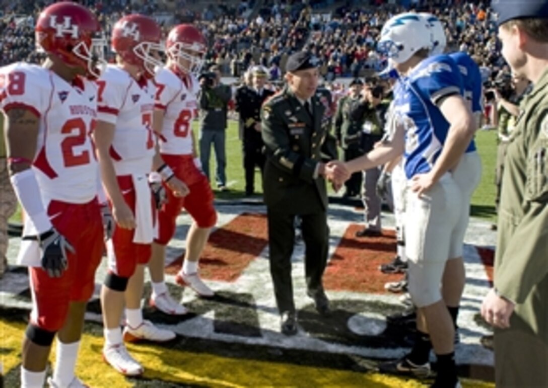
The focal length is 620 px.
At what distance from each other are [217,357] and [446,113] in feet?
6.55

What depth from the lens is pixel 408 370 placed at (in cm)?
366

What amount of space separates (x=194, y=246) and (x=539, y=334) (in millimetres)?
3305

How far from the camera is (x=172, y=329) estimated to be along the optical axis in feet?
13.8

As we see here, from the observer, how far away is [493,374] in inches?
144

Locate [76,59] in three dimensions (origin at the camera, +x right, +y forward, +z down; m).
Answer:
(-0.93, 2.93, -0.64)

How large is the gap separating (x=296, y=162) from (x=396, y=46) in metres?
1.00

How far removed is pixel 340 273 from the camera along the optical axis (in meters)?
5.46

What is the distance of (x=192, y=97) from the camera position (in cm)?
472

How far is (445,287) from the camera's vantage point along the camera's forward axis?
149 inches

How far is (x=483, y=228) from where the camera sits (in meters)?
7.17

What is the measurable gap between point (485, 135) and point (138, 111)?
1617 centimetres

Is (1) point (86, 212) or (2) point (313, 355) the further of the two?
(2) point (313, 355)

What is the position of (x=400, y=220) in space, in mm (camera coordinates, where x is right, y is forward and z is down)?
(892, 4359, 188)

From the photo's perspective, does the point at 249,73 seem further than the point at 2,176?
Yes

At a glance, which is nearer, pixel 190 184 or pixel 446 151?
pixel 446 151

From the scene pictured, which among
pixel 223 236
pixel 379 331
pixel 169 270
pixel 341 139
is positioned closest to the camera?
pixel 379 331

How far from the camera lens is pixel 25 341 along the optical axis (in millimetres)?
2932

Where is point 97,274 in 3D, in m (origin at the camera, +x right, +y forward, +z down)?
(-1.51, 5.32, 0.69)

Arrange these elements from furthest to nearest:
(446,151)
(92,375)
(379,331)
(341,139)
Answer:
(341,139) > (379,331) > (92,375) > (446,151)

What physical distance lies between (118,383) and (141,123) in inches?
59.3

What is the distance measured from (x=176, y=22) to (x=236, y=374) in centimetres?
3508

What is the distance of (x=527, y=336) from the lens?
2.07 meters
